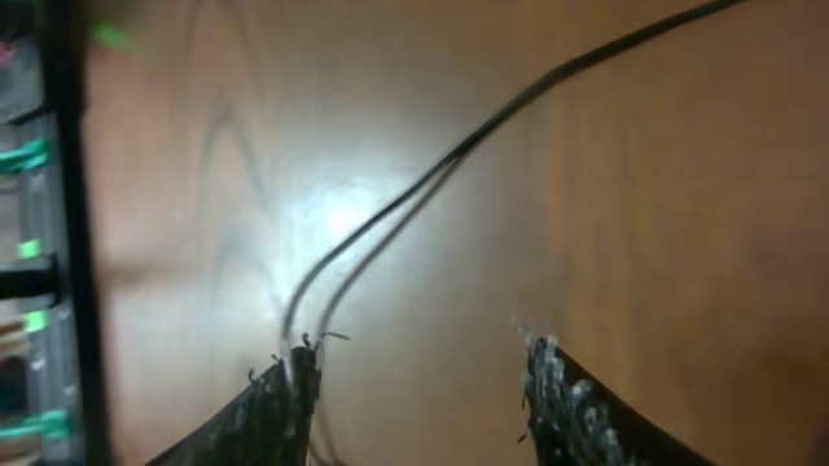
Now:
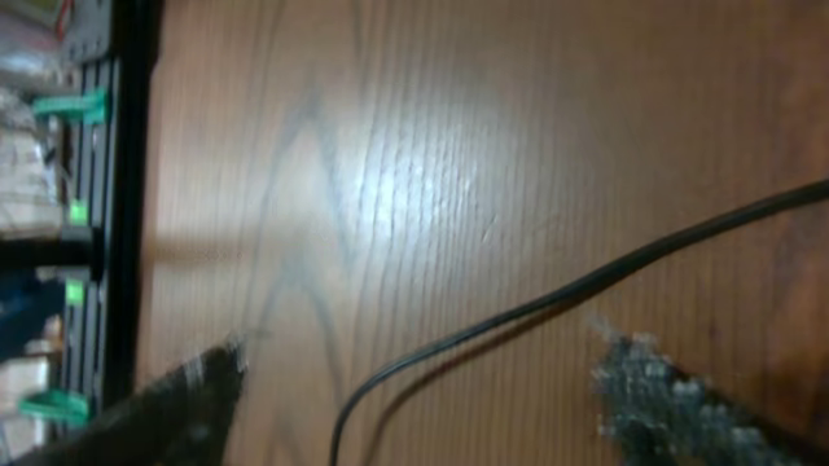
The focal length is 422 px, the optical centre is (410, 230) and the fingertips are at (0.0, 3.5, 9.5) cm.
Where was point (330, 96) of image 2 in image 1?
[238, 103]
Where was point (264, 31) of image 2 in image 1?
[177, 70]
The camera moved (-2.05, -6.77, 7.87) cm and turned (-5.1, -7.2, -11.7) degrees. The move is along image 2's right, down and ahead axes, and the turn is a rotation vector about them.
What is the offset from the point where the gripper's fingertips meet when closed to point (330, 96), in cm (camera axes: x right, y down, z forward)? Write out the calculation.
In image 1: (238, 103)
Lens distortion: small
With the camera's turn undone = (238, 103) rotated by (5.1, 7.2, 11.7) degrees = (325, 40)
Shift in y = 40 − 96 = -56 px
Pixels from centre = 40 − 230 = -190 px
Depth = (focal length × move down − pixels from centre × move ahead) ÷ shift = (422 × (-6.77) − (-190) × 7.87) ÷ (-56) = (-2856.94 − (-1495.3)) ÷ (-56) = -1361.64 ÷ (-56) = 24.3 cm
Right of the camera = (x − centre x) × depth ÷ focal length = (330 − 410) × 24.3 ÷ 422 = -4.6 cm
Down from the camera = (y − centre y) × depth ÷ focal length = (96 − 230) × 24.3 ÷ 422 = -7.7 cm
From the fingertips = (right, down, depth) − fingertips = (-4.6, -7.7, 24.3) − (0.0, 3.5, 9.5) = (-4.6, -11.2, 14.8) cm
Would the fingertips close on that exact spot? no
